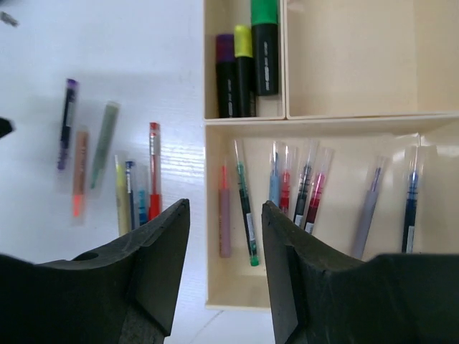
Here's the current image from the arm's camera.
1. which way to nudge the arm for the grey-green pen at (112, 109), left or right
left
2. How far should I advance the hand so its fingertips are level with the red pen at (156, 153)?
roughly 144 millimetres
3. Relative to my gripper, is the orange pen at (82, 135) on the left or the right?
left
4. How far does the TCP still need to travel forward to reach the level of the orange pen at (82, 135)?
roughly 167 millimetres
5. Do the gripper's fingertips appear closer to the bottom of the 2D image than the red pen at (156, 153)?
yes
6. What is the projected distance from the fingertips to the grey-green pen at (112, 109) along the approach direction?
roughly 190 millimetres
